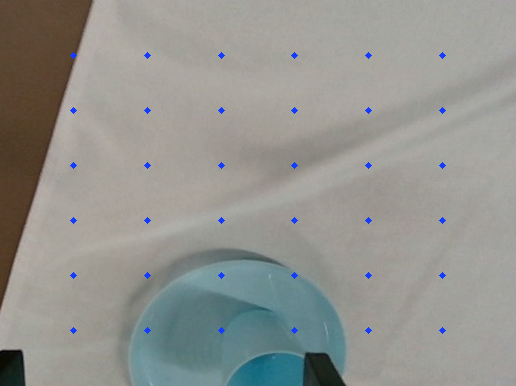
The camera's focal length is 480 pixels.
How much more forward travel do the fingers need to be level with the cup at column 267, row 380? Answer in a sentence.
I'd say 21.1 cm.
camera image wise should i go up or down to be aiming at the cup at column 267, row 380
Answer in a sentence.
The answer is down.
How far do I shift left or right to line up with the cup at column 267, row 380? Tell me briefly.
Probably 7.0 cm right.
